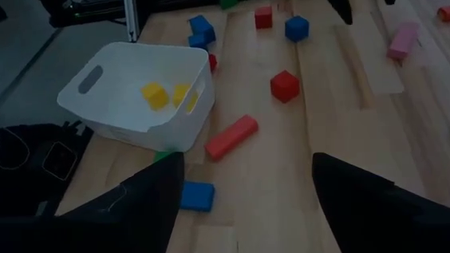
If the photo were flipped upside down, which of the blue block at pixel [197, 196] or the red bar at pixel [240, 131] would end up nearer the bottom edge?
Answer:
The red bar
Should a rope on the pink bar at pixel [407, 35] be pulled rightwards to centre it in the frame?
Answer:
No
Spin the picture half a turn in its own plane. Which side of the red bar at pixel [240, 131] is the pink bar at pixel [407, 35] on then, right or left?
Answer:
Left
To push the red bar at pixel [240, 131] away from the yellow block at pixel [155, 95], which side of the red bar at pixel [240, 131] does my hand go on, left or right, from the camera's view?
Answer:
Left
